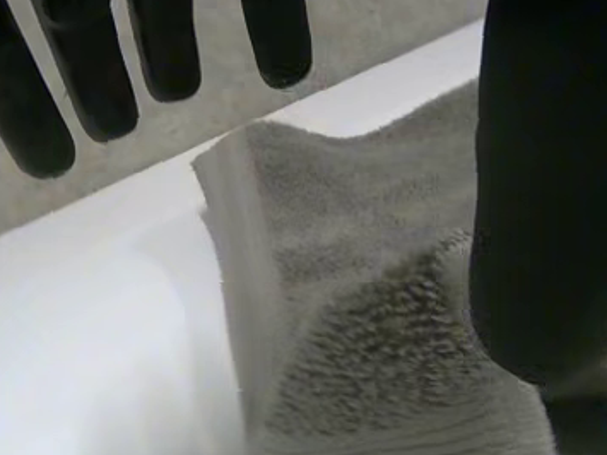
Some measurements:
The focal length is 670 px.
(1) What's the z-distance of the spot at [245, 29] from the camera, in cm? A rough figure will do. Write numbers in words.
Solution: sixty-eight centimetres
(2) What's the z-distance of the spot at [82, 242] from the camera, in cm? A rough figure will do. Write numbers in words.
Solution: fifty-four centimetres
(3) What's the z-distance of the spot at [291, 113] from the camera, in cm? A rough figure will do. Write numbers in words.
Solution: sixty-eight centimetres
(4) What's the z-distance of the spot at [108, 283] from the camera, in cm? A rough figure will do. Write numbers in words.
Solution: forty-four centimetres
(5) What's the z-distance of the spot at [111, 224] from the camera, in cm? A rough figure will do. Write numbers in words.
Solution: fifty-six centimetres
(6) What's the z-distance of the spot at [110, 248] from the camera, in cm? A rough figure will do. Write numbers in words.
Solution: fifty centimetres
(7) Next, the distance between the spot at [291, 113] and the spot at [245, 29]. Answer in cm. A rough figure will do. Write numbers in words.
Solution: ten centimetres
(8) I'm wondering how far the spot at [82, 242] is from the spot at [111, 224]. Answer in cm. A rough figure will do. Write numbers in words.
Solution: three centimetres
